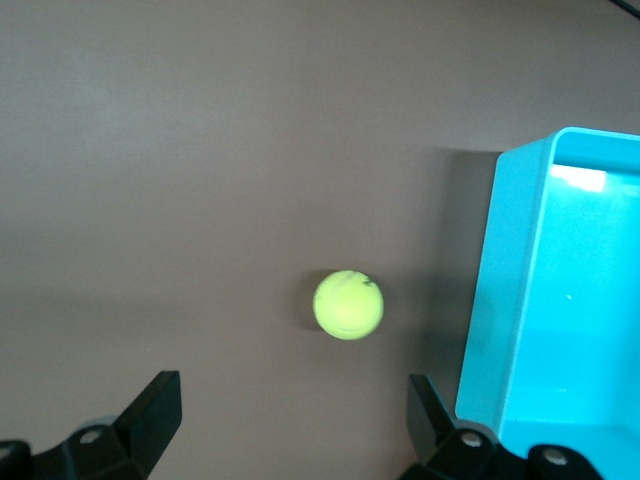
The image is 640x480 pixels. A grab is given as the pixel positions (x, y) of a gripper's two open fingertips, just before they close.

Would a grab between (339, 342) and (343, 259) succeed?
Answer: Yes

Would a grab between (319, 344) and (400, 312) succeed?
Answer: No

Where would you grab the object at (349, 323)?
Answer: [[307, 322], [385, 281]]

